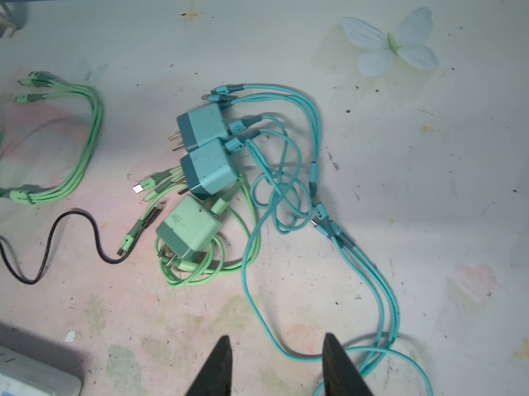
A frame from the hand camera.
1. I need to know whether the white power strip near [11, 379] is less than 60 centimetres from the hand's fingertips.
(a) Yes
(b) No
a
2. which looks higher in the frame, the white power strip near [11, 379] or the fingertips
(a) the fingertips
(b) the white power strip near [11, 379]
a
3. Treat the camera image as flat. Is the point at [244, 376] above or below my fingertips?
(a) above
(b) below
b
